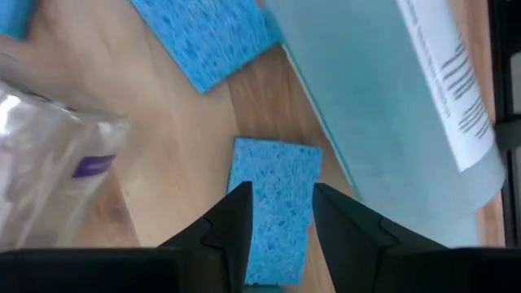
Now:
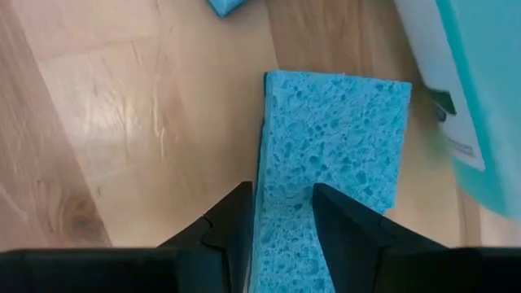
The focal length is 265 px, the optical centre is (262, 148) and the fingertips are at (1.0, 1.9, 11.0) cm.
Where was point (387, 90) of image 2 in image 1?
[307, 152]
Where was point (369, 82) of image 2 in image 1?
[295, 147]
